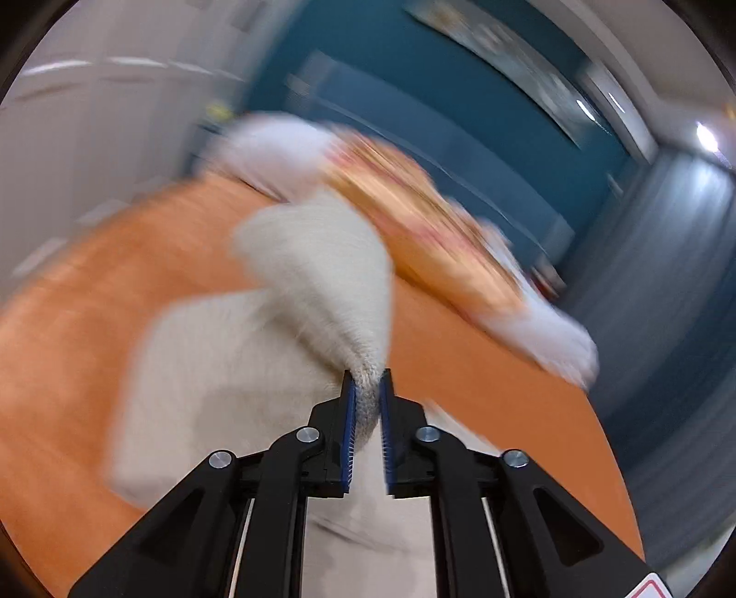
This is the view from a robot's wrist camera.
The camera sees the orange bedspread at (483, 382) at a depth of 596 mm.
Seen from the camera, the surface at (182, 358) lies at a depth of 286 mm.
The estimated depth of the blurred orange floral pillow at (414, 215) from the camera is 751 mm.
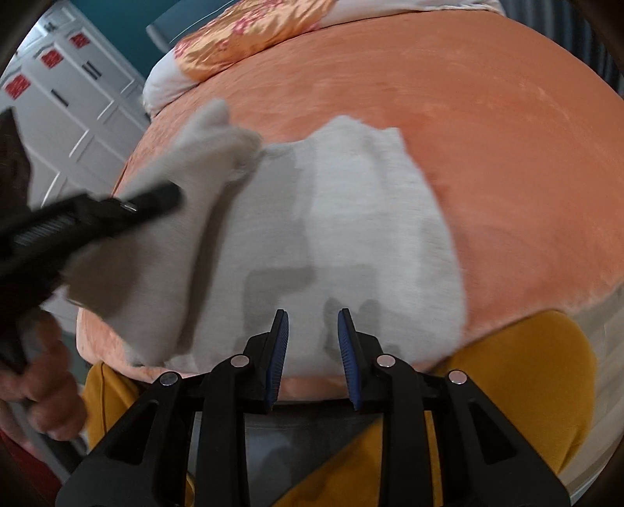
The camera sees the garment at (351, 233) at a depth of 181 mm.
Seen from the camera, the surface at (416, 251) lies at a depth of 156 mm.
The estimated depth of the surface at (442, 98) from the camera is 235 mm.
